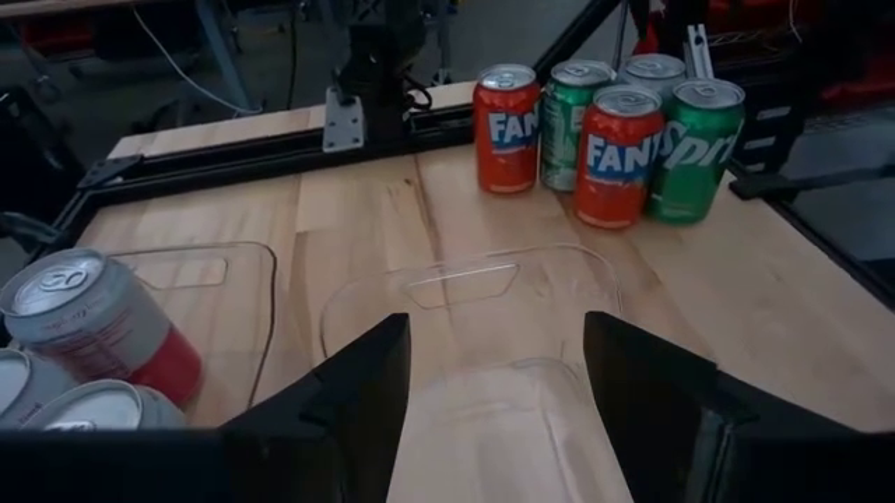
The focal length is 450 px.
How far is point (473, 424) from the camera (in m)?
0.312
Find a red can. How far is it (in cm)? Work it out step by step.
Position in the image: (623, 125)
Edge pixels: (602, 227), (630, 86)
Apparent size = √((630 − 602)² + (227 − 86)²) = 144 px
Actual size ≈ 12.6 cm
Depth = focal length × actual size ÷ apparent size = 450 × 12.6 ÷ 144 = 39.4 cm
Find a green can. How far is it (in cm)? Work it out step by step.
Position in the image: (704, 116)
Edge pixels: (681, 224), (712, 79)
Apparent size = √((712 − 681)² + (224 − 79)²) = 148 px
Actual size ≈ 12.8 cm
Depth = focal length × actual size ÷ apparent size = 450 × 12.8 ÷ 148 = 38.9 cm
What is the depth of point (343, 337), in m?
0.376
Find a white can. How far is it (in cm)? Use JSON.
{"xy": [109, 404], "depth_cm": 20.5}
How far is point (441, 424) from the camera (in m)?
0.314
